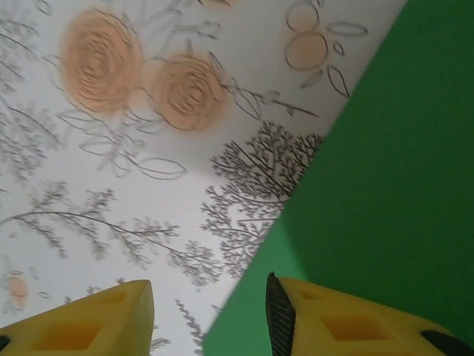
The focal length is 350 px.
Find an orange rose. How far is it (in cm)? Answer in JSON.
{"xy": [102, 59], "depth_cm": 13.8}
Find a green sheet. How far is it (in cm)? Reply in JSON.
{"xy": [387, 223], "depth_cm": 9.1}
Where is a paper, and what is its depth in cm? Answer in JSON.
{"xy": [128, 104], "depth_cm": 13.6}
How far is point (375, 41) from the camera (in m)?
0.10
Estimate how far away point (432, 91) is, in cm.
8.6
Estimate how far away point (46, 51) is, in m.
0.15
